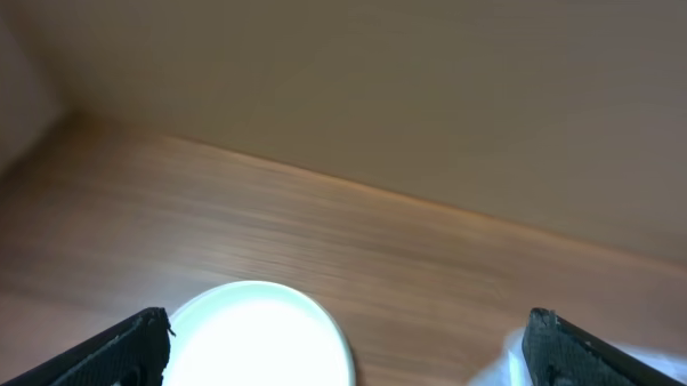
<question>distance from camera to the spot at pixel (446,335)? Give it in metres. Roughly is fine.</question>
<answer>0.45</answer>
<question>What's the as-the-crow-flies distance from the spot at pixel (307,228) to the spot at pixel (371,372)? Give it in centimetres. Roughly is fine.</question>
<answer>20</answer>
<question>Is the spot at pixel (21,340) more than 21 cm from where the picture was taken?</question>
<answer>yes</answer>
